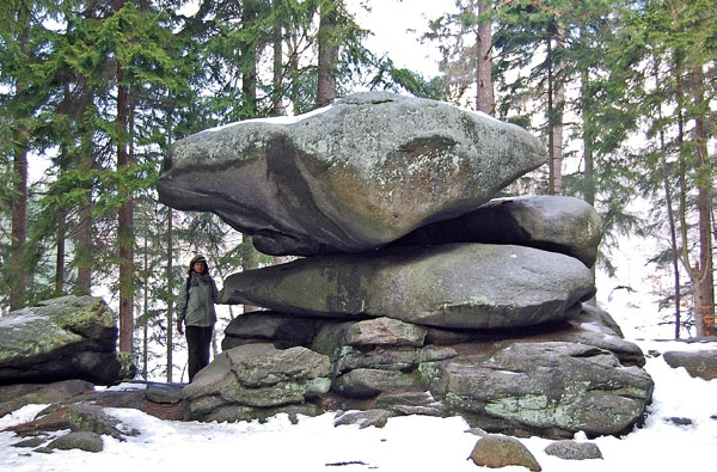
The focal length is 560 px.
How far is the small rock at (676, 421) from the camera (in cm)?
746.1
